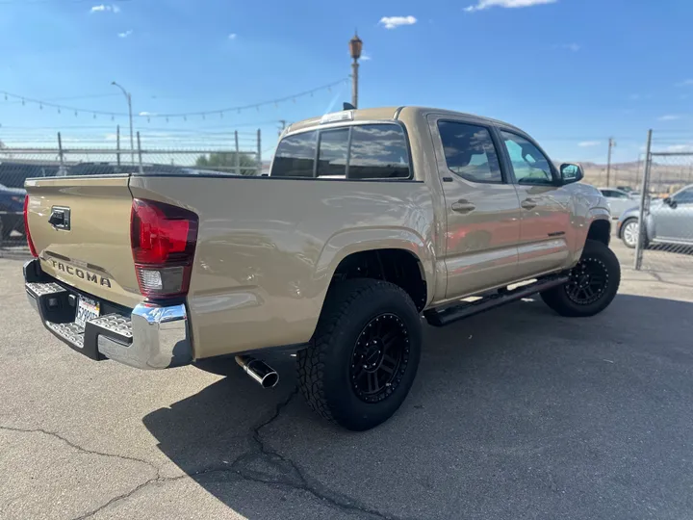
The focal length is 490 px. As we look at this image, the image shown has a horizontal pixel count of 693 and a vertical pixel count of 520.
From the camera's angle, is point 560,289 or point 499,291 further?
point 560,289

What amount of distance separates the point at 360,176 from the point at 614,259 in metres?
3.48

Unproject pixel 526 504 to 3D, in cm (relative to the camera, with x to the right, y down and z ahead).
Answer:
(87, 118, 238)

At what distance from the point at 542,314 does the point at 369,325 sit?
3.60 m

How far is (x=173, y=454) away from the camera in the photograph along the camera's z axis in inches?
111

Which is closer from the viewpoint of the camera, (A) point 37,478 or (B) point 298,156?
(A) point 37,478

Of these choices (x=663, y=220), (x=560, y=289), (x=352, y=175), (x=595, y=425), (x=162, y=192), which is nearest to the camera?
(x=162, y=192)

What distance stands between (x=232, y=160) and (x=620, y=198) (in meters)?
16.4

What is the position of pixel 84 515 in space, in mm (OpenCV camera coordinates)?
(-1220, 1189, 2289)

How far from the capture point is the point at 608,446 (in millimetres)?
2881

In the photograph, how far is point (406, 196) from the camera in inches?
126

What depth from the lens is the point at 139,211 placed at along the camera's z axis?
7.34 ft

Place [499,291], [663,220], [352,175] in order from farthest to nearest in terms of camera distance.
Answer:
[663,220]
[499,291]
[352,175]

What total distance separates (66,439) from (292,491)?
1.49 meters

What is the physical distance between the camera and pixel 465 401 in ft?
11.5

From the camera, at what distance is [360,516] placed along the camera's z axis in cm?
230

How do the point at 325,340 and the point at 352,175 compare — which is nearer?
the point at 325,340

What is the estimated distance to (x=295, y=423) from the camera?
10.4 feet

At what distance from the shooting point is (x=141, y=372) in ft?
13.1

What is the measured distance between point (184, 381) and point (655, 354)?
4.08 meters

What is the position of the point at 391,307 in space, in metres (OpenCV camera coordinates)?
(0.28, 0.30, 3.07)

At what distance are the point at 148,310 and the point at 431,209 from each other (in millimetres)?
1979

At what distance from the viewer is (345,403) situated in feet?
9.36
